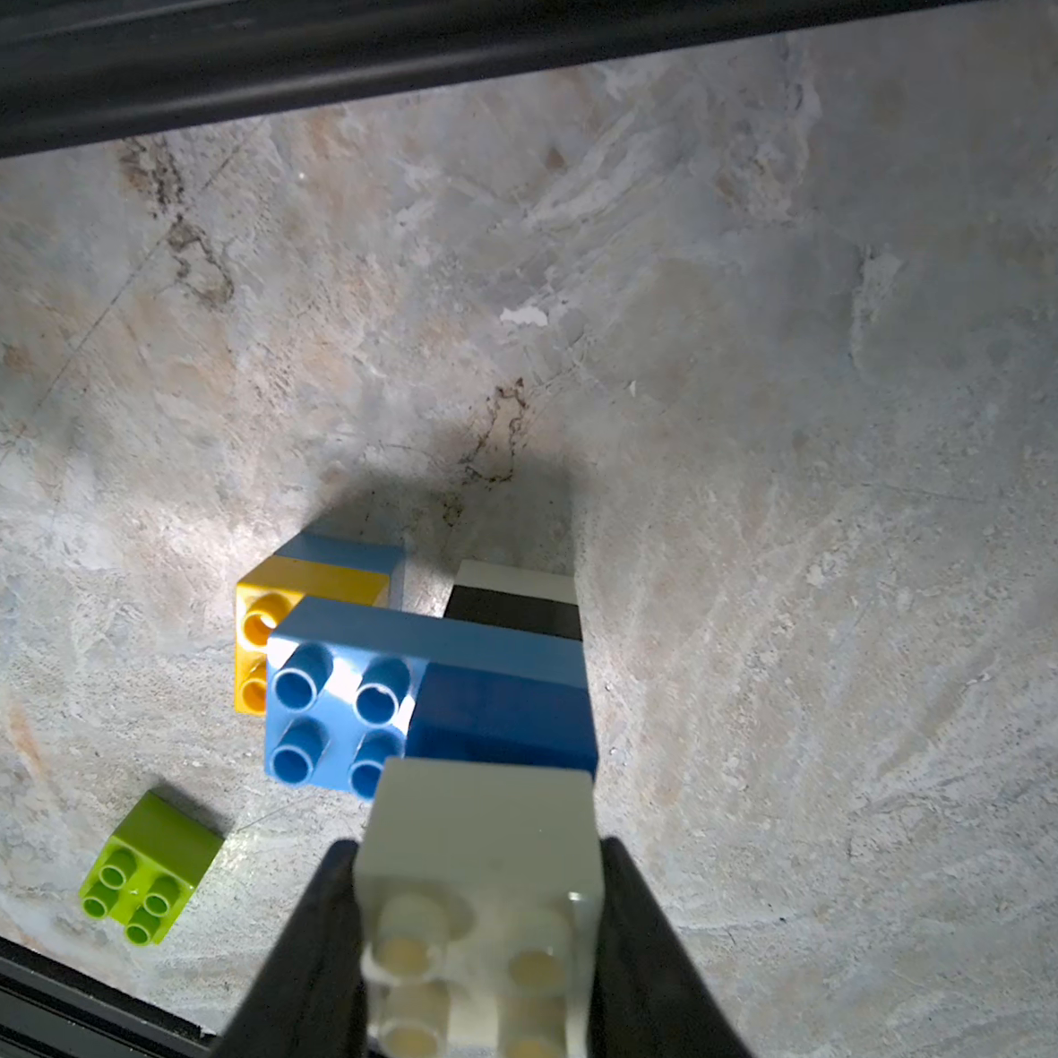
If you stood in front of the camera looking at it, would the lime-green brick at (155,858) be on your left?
No.
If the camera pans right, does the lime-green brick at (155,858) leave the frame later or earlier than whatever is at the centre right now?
Earlier.
